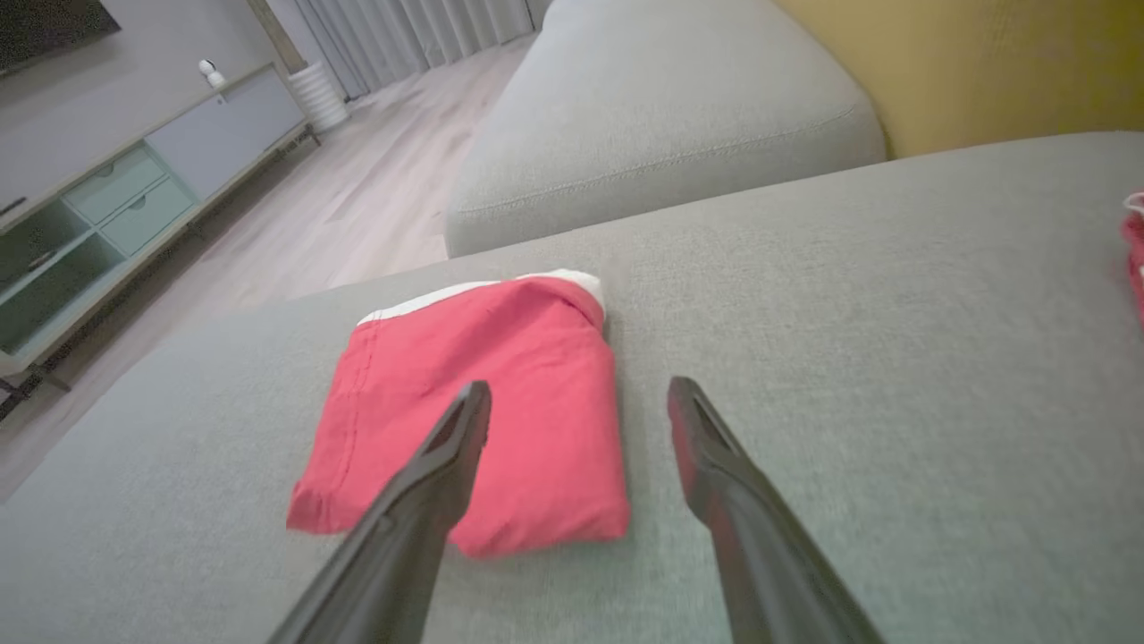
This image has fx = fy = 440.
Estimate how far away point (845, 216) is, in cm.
28.1
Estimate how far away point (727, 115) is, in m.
0.501
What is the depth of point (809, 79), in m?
0.508
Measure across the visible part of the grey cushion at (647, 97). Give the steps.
Physical span ≈ 49.9 cm
Opposite edges: (479, 135), (829, 56)
Span in the image = √((829 - 479)² + (135 - 56)²) = 359 px
